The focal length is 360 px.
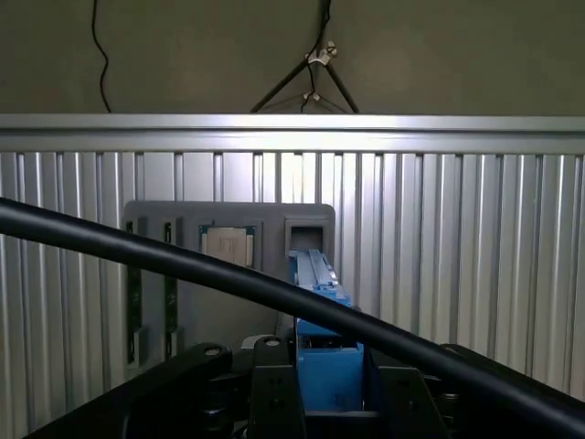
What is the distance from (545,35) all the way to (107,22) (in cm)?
141.7

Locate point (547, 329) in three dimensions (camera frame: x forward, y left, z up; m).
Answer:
(0.366, -0.263, -0.109)

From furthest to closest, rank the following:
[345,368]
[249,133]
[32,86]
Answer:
[32,86]
[249,133]
[345,368]

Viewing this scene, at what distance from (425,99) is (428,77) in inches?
2.86

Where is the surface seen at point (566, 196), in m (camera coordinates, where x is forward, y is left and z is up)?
(0.360, -0.278, 0.028)

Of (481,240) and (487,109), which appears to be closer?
(481,240)

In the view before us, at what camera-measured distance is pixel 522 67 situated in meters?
1.159

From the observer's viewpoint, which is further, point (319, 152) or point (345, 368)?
point (319, 152)

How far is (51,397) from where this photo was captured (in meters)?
0.369

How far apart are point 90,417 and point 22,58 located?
4.837 feet

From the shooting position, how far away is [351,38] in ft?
3.784

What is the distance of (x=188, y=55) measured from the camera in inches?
45.11

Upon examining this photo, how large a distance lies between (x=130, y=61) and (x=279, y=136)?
1035 mm

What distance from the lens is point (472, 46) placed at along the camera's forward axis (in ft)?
3.804

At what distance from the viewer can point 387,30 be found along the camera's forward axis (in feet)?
3.792

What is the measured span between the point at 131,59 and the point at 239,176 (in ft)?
3.393

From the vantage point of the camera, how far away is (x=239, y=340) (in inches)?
14.01

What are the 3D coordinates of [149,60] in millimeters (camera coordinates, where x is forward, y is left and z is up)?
(1145, 458, 522)

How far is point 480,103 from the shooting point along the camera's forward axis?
1159 millimetres

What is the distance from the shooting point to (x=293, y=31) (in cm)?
114.8

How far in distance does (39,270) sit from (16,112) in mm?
1099

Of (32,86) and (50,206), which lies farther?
(32,86)

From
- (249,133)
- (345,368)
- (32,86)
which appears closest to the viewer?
(345,368)
